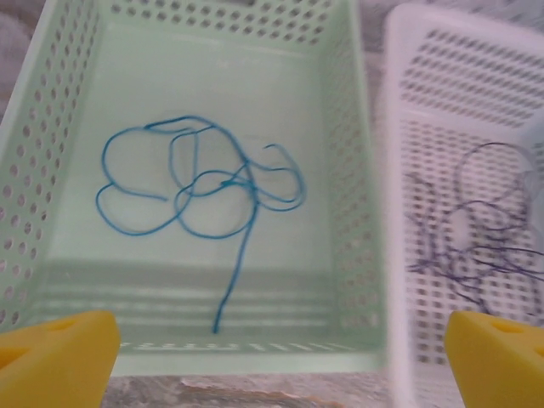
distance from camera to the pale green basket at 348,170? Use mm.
Roughly 286 millimetres
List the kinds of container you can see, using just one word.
Baskets
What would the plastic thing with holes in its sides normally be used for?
It is normally used for storing and carrying small items.
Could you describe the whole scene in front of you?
I'm looking down at a pale green plastic basket with a tangled blue cord lying inside it. To its right is a white basket with holes, holding thin, dark purplish strands. Two yellow gripper fingers show at the bottom corners of the view.
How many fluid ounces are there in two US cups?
There are 16 US fluid ounces in two US cups.
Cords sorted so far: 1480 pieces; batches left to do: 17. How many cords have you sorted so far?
I have sorted 1480 pieces of cord so far.
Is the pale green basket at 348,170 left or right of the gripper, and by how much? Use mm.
Right 59 millimetres
